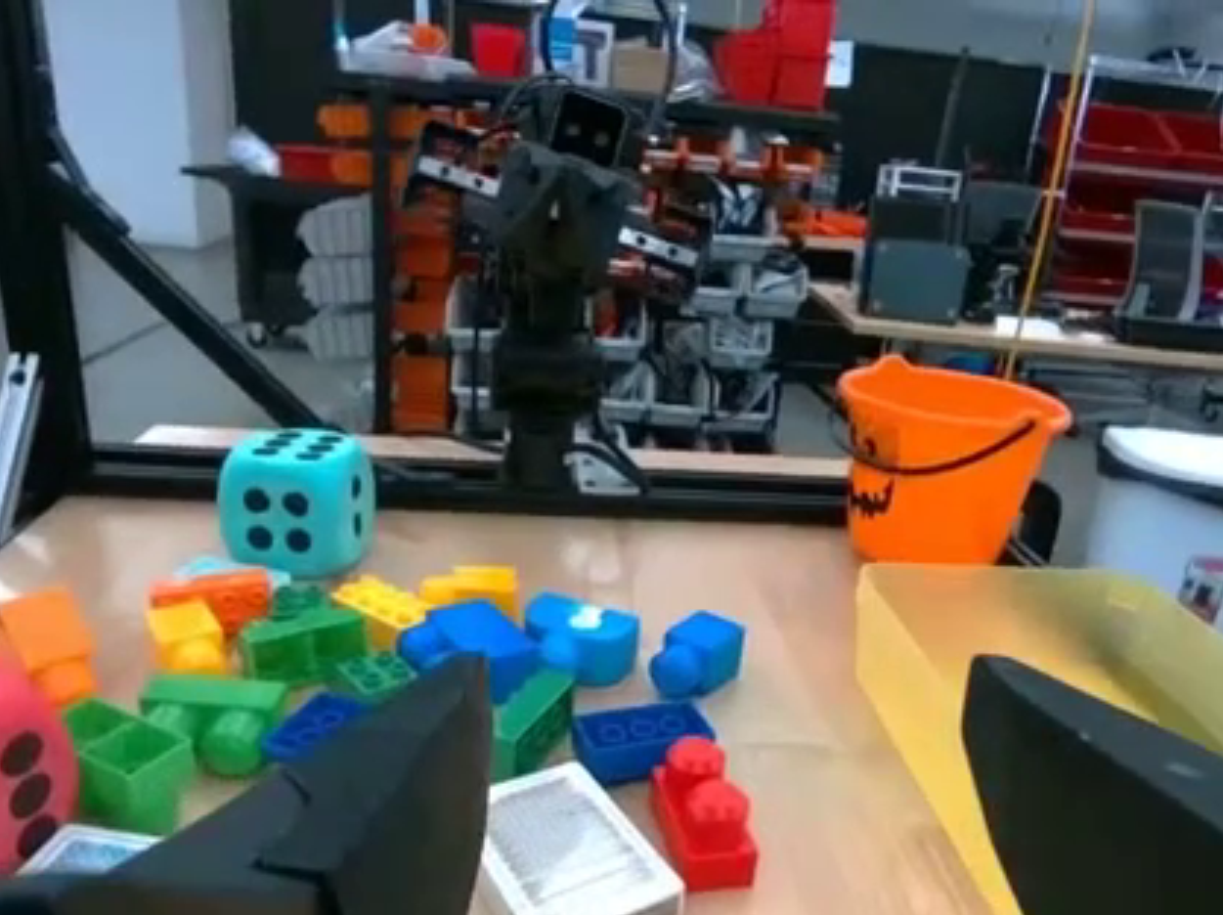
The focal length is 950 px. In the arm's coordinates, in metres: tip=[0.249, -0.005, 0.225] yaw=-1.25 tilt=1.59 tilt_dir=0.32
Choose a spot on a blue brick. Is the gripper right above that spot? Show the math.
Blue brick: at (620, 737)
Where the gripper would land: below the image
Gap right in the image ≈ -0.010 m
Gap up in the image ≈ 0.295 m
Image right, in the arm's axes = (cos(yaw), sin(yaw)) = (cos(-1.25), sin(-1.25)) = (0.315, -0.949)
Image up, in the arm's axes = (-sin(yaw), cos(yaw)) = (0.949, 0.315)
Move = gap right · image right + gap up · image up = -0.010 · (0.315, -0.949) + 0.295 · (0.949, 0.315) = (0.277, 0.102) m
Goal = tip + move = (0.249, -0.005) + (0.277, 0.102) = (0.526, 0.097) m
Length of the move = √(0.277² + 0.102²) = 0.295 m
Lined up (within 0.02 m)? 0.295 ≥ 0.02, so no
